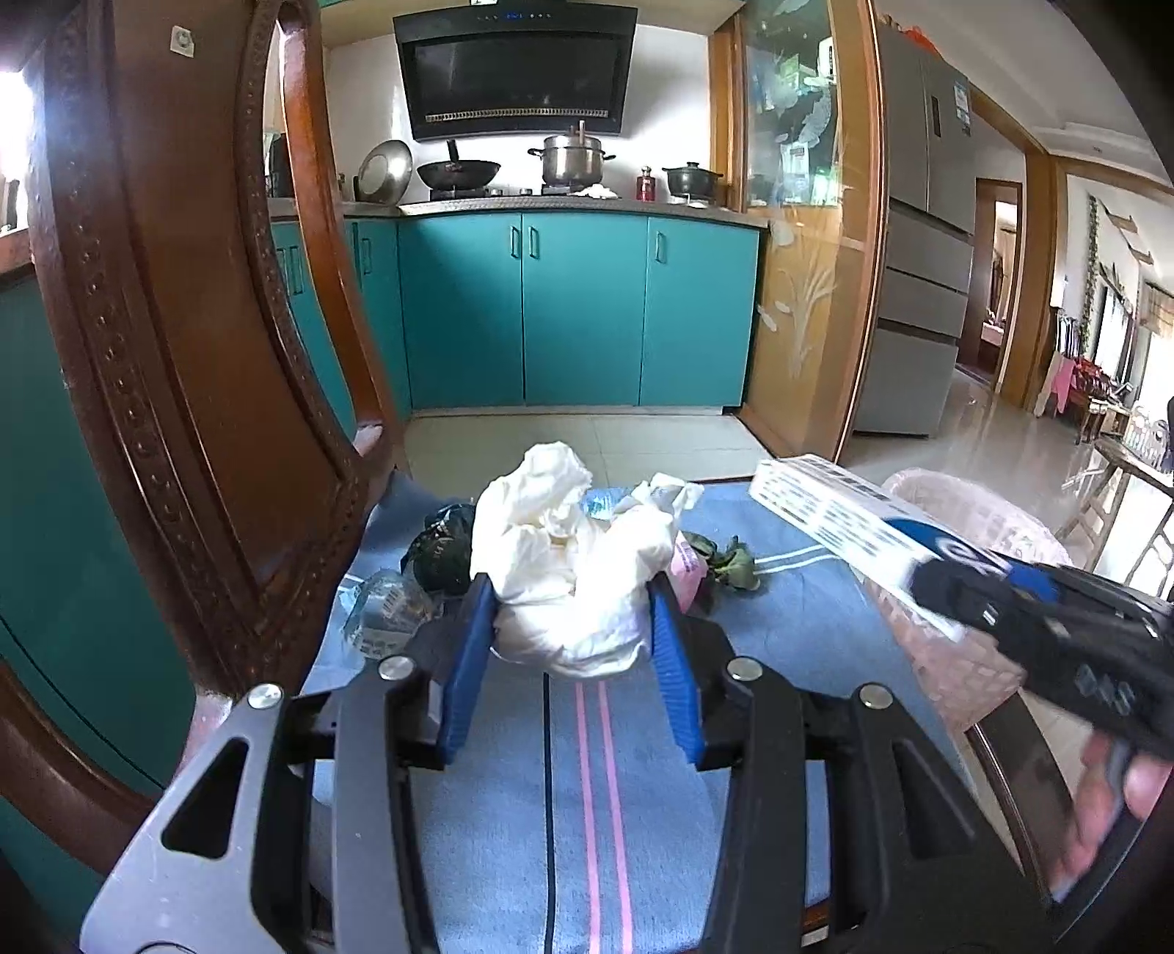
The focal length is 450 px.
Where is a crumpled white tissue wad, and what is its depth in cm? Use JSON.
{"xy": [569, 579], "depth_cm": 11.2}
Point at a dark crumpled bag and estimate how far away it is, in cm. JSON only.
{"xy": [439, 551], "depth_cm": 30.0}
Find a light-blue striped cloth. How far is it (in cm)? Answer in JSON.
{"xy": [587, 807], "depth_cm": 18.8}
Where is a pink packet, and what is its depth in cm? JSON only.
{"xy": [688, 567], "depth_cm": 27.4}
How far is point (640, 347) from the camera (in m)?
1.531
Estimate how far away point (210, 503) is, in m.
0.152
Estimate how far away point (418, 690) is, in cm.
7.3
